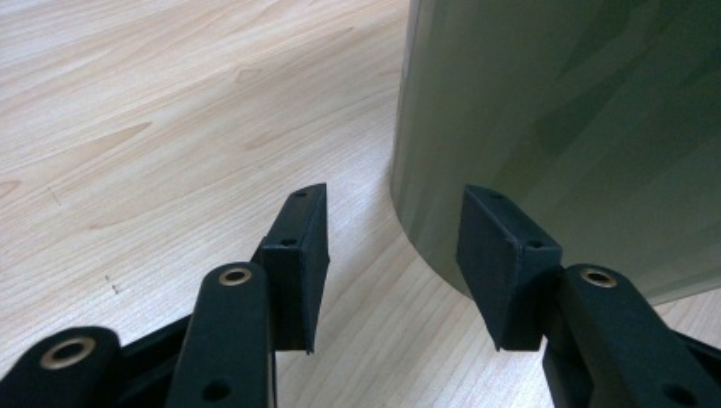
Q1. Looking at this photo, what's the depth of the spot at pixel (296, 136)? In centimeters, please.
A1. 23.3 cm

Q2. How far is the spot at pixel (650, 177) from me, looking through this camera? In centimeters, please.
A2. 9.6 cm

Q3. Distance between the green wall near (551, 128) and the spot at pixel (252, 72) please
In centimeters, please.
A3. 21.9 cm

